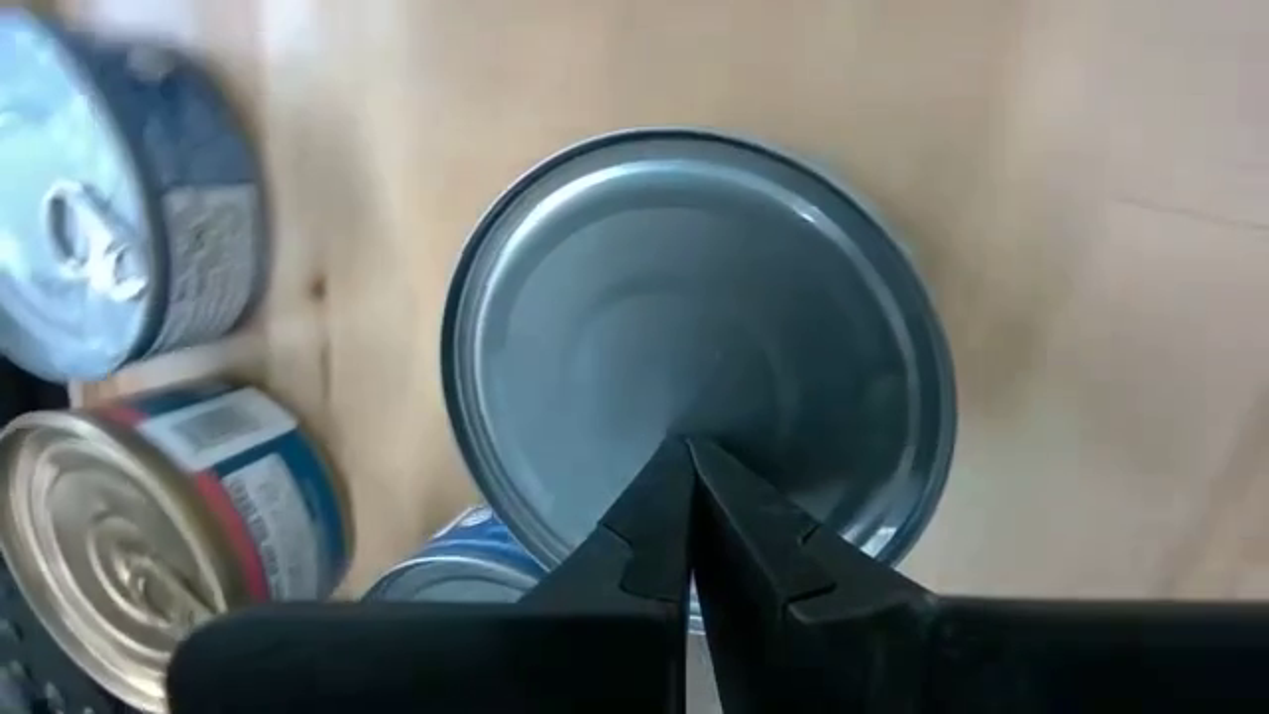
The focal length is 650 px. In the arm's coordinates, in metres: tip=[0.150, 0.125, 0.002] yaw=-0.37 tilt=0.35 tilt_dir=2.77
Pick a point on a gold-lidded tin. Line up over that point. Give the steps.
Gold-lidded tin: pixel (119, 566)
Going straight down, the gripper lands at: (719, 436)
Error right in the picture ≈ -0.135 m
Error up in the picture ≈ -0.040 m
Picture right, in the arm's axes = (cos(yaw), sin(yaw)) = (cos(-0.37), sin(-0.37)) = (0.932, -0.362)
Picture up, in the arm's axes = (-sin(yaw), cos(yaw)) = (0.362, 0.932)
Move = error right · picture right + error up · picture up = -0.135 · (0.932, -0.362) + (-0.040) · (0.362, 0.932) = (-0.140, 0.012) m
New position = tip + move = (0.150, 0.125) + (-0.140, 0.012) = (0.010, 0.137) m
Distance to move = √((-0.140)² + 0.012²) = 0.141 m
Already lined up (within 0.02 m)? 0.141 ≥ 0.02, so no
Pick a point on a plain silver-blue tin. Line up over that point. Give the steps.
Plain silver-blue tin: pixel (694, 346)
Going straight down, the gripper lands at: (719, 436)
Error right in the picture ≈ -0.002 m
Error up in the picture ≈ 0.022 m
Picture right, in the arm's axes = (cos(yaw), sin(yaw)) = (cos(-0.37), sin(-0.37)) = (0.932, -0.362)
Picture up, in the arm's axes = (-sin(yaw), cos(yaw)) = (0.362, 0.932)
Move = error right · picture right + error up · picture up = -0.002 · (0.932, -0.362) + 0.022 · (0.362, 0.932) = (0.006, 0.021) m
New position = tip + move = (0.150, 0.125) + (0.006, 0.021) = (0.156, 0.146) m
Distance to move = √(0.006² + 0.021²) = 0.022 m
Already lined up (within 0.02 m)? 0.022 ≥ 0.02, so no
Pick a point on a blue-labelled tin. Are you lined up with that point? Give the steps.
Blue-labelled tin: pixel (453, 568)
Going straight down, the gripper lands at: (719, 436)
Error right in the picture ≈ -0.046 m
Error up in the picture ≈ -0.025 m
Picture right, in the arm's axes = (cos(yaw), sin(yaw)) = (cos(-0.37), sin(-0.37)) = (0.932, -0.362)
Picture up, in the arm's axes = (-sin(yaw), cos(yaw)) = (0.362, 0.932)
Move = error right · picture right + error up · picture up = -0.046 · (0.932, -0.362) + (-0.025) · (0.362, 0.932) = (-0.052, -0.007) m
New position = tip + move = (0.150, 0.125) + (-0.052, -0.007) = (0.098, 0.118) m
Distance to move = √((-0.052)² + (-0.007)²) = 0.052 m
Lined up (within 0.02 m)? 0.052 ≥ 0.02, so no
